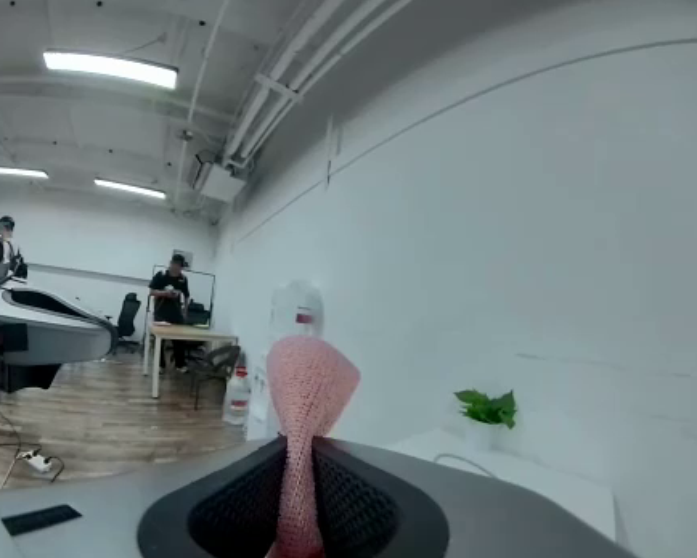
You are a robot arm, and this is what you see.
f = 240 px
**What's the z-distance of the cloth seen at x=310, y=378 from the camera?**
Around 0.11 m.

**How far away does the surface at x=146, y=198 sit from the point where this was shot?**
Somewhere near 3.98 m.

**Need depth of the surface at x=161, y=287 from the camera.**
It's about 2.88 m away.

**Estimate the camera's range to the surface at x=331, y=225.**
About 1.65 m.

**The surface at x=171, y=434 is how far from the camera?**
I'd estimate 1.40 m.

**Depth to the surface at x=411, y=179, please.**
The camera is 1.20 m from the surface at x=411, y=179.

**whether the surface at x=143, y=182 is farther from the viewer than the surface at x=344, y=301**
yes

